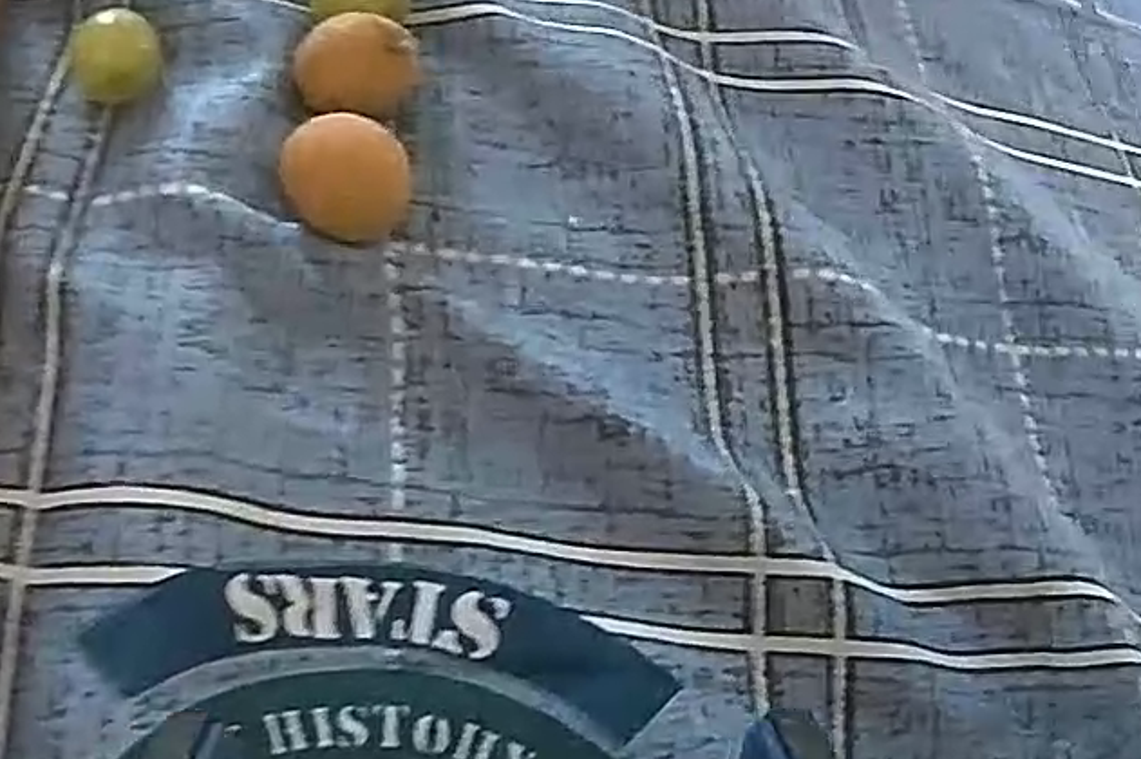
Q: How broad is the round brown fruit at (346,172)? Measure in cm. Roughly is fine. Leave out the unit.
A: 3
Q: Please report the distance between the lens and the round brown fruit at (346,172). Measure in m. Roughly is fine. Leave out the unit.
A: 0.22
